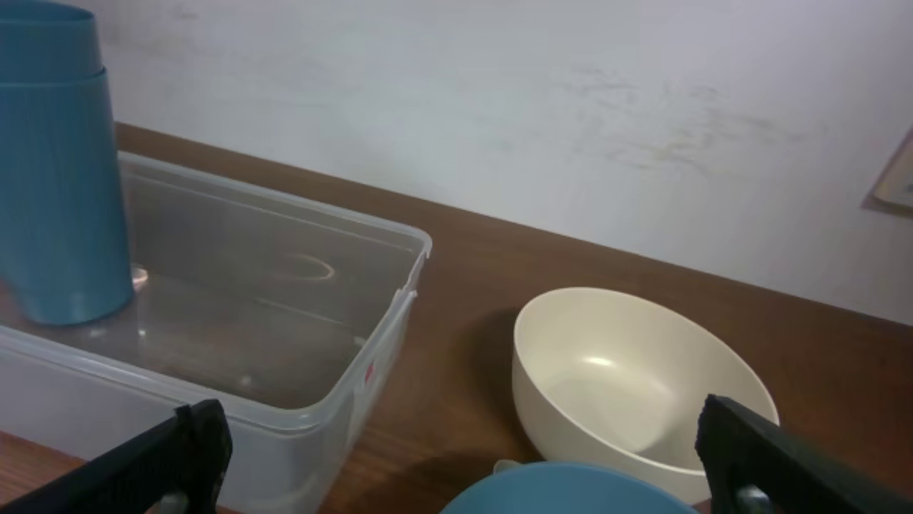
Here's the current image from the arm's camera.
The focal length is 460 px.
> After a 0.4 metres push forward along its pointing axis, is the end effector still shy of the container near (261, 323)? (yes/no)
No.
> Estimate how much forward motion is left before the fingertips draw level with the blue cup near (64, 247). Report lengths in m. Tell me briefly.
Looks like 0.198 metres.
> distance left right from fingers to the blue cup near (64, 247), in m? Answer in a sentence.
My estimate is 0.252 metres to the left.
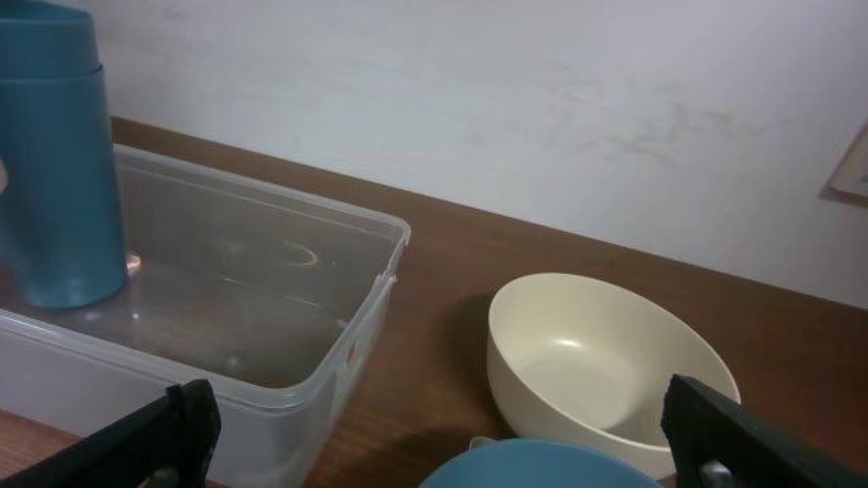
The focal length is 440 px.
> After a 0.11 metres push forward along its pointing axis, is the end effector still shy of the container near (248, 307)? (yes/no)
Yes.
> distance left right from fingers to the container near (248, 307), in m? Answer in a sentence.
My estimate is 0.153 metres to the left.
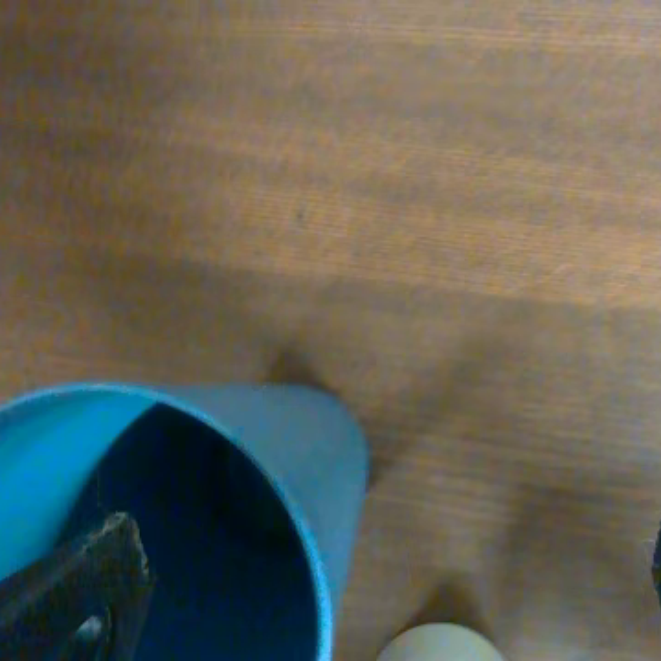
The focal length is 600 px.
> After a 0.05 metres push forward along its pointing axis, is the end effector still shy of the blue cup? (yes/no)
Yes.
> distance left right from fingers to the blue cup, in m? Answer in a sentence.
My estimate is 0.064 metres to the left.
